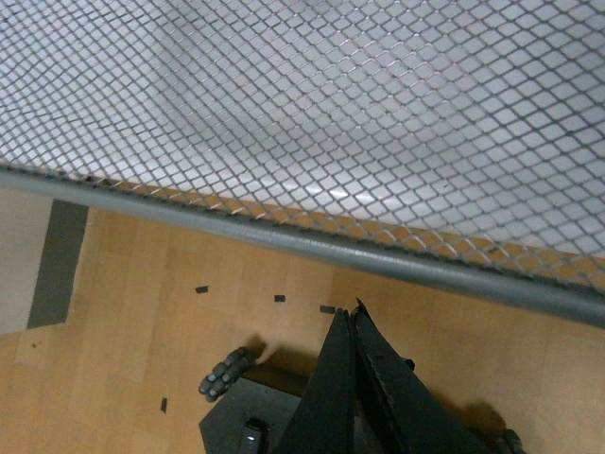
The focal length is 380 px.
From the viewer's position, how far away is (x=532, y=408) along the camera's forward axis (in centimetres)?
85.5

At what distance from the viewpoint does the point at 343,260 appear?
0.098 metres

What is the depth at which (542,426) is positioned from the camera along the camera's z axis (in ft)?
2.761

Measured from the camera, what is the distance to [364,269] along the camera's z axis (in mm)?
97

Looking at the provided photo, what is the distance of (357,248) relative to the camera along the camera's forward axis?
0.098 meters

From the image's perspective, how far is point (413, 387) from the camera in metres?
0.068

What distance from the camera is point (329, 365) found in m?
0.075

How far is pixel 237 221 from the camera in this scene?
11.3 centimetres

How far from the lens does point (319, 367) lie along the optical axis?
2.98 inches
